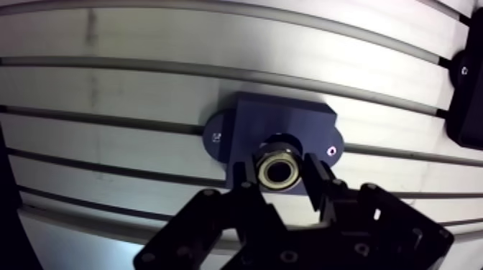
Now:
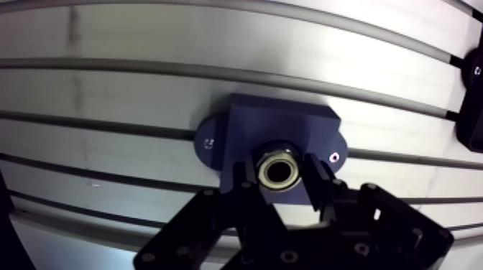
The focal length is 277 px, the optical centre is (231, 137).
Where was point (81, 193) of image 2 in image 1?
[91, 187]
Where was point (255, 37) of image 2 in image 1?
[260, 40]
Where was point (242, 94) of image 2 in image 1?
[247, 92]
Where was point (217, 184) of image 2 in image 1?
[223, 178]
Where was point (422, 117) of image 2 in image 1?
[413, 114]
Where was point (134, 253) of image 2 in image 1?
[140, 246]
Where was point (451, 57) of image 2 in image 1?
[440, 58]
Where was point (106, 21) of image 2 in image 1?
[123, 23]
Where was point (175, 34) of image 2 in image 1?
[187, 37]
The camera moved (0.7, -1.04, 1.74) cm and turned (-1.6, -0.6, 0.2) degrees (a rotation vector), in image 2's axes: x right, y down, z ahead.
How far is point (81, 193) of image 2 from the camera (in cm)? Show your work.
Same point in image 1: (91, 187)
Lens distortion: too large to triangulate
Depth ~ 23.6 cm
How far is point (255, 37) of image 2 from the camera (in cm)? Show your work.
Same point in image 1: (260, 40)
Lens distortion: too large to triangulate
Depth ~ 17.4 cm
